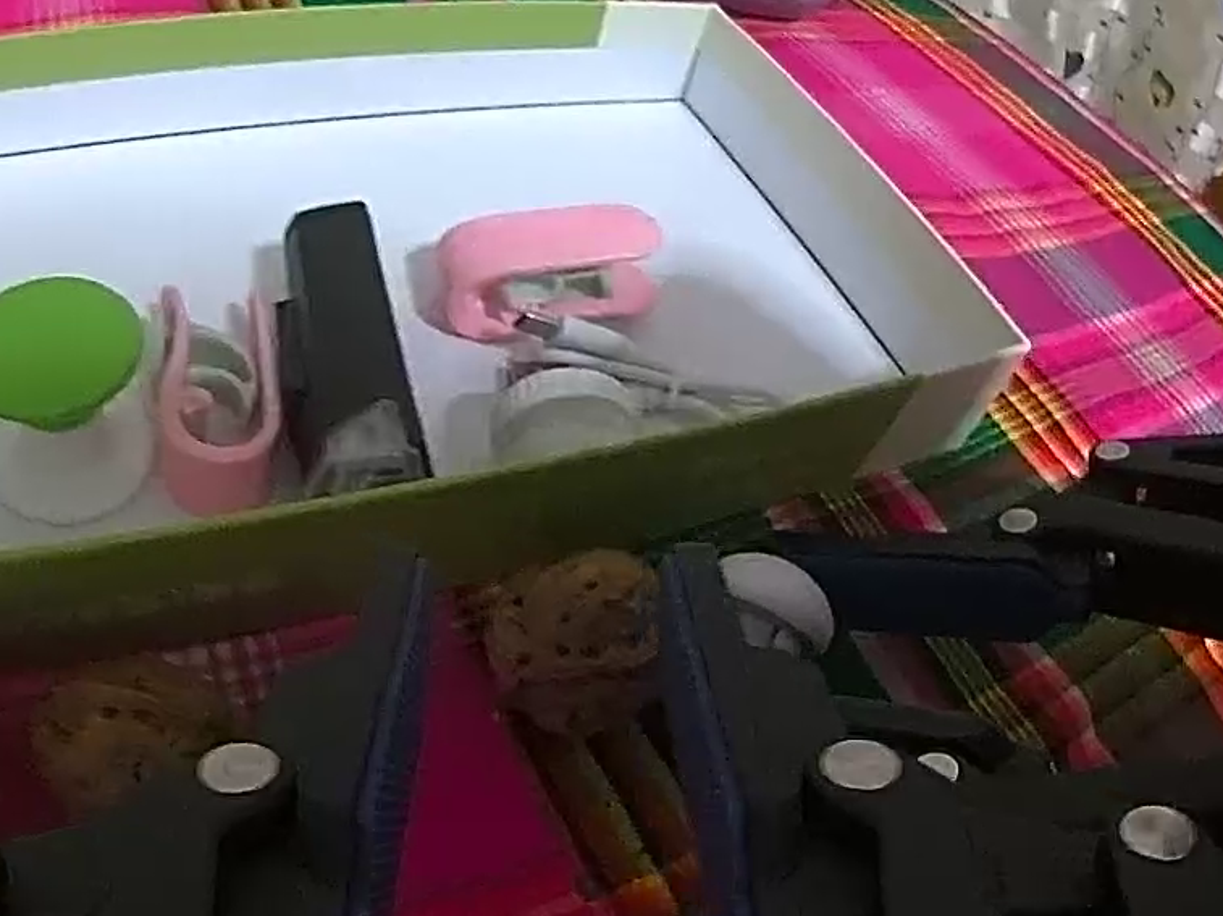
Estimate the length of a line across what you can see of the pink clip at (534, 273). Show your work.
Real size ≈ 4.2 cm
Endpoints: (442, 284), (638, 262)
Size in pixels = √((638 − 442)² + (284 − 262)²) = 197 px
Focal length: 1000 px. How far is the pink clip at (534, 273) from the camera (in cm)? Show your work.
Distance = focal length × real size ÷ size in pixels = 1000 × 4.2 ÷ 197 = 21.3 cm
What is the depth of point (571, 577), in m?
0.15
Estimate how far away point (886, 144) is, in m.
0.33
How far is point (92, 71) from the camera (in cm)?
22.5
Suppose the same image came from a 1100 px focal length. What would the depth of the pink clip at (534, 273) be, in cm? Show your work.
Distance = focal length × real size ÷ size in pixels = 1100 × 4.2 ÷ 197 = 23.5 cm
